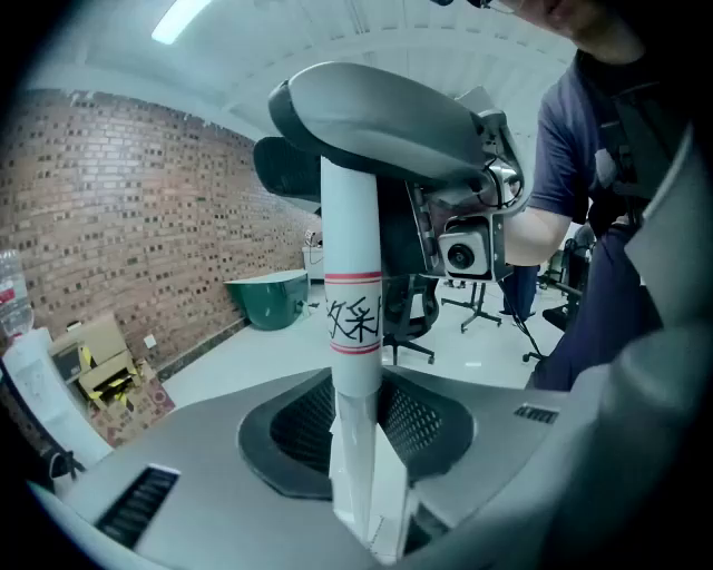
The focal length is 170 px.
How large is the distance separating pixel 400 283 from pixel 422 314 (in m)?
0.249

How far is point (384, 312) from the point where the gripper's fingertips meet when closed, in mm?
983

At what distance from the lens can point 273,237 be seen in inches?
94.95

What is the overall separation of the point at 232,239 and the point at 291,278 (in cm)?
85.6

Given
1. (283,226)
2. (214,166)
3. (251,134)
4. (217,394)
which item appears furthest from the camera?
(283,226)

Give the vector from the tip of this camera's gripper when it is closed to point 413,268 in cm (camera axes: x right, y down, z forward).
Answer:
(4.4, -6.1, 2.1)

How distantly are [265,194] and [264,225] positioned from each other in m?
0.472

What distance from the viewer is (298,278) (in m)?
2.047

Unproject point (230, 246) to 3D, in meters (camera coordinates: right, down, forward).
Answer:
(-1.399, -0.366, 1.696)

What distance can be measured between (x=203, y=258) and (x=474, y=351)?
2.770m

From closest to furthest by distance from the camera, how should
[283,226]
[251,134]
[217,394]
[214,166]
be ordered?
[217,394] < [214,166] < [251,134] < [283,226]

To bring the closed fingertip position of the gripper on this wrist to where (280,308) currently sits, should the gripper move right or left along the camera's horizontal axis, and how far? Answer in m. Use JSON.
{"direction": "left", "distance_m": 0.791}

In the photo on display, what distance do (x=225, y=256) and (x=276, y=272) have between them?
0.936m

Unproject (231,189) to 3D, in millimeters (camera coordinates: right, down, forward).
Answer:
(-1402, -1042, 1597)

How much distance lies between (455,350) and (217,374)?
2.130 metres

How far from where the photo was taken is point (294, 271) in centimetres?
279.4

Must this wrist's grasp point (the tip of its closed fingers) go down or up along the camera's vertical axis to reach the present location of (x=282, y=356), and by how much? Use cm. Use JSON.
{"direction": "down", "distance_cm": 67.8}

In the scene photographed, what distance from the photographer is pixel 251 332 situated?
180.3 centimetres

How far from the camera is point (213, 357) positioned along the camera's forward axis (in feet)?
4.271

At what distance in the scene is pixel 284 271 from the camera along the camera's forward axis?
2.714 meters

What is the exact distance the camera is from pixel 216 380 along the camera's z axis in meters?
1.051

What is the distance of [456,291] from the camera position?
2667 millimetres

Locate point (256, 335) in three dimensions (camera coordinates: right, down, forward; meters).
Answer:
(-1.078, 0.668, 1.735)

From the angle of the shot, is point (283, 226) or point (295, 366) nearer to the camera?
point (295, 366)

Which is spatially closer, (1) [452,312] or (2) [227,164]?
(2) [227,164]

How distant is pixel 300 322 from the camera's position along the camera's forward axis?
2044 millimetres
